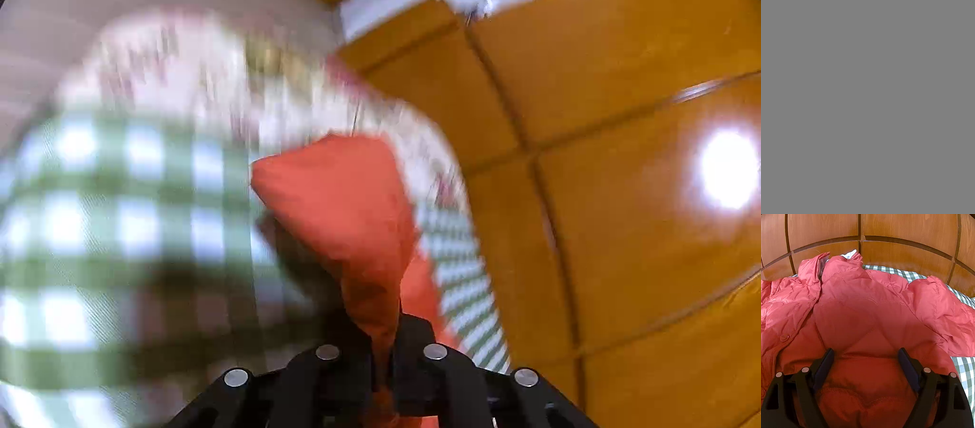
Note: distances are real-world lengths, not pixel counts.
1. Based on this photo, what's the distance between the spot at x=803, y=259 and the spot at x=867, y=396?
Around 60.6 centimetres
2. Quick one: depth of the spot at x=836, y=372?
Around 8.9 centimetres
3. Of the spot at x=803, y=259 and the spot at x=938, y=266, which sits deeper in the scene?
The spot at x=803, y=259
